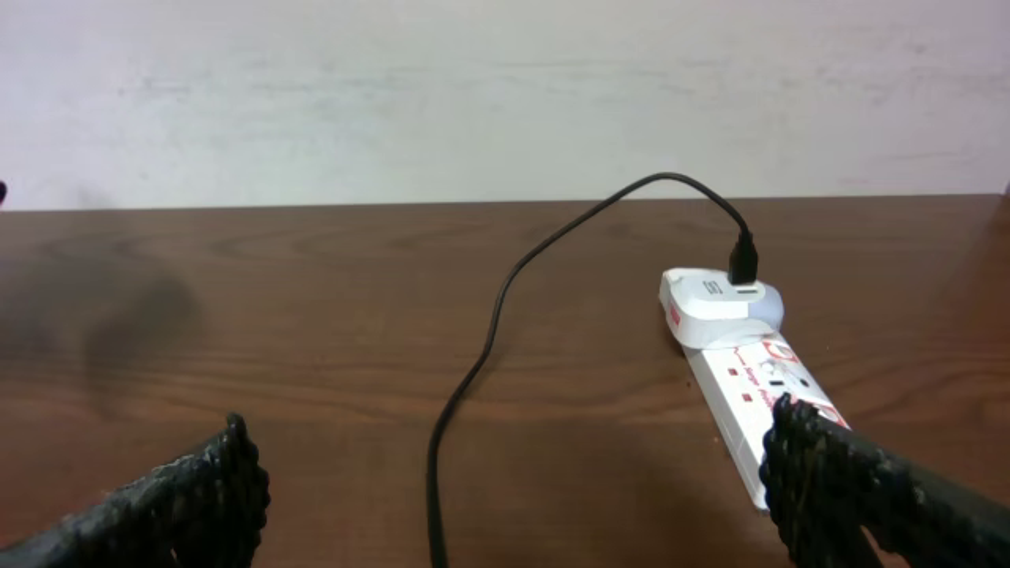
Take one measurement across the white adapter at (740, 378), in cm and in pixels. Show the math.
Physical span ≈ 6.7 cm
Edges: (704, 396), (794, 353)
Span in pixels = sqrt((794 - 704)^2 + (396 - 353)^2) = 100 px
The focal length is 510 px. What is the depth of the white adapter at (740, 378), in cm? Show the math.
Depth = focal length * physical span / span in pixels = 510 * 6.7 / 100 = 34.2 cm
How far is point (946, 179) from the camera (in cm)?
59.3
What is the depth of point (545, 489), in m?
0.278
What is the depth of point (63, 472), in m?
0.298
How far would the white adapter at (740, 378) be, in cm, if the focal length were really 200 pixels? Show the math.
Depth = focal length * physical span / span in pixels = 200 * 6.7 / 100 = 13.4 cm
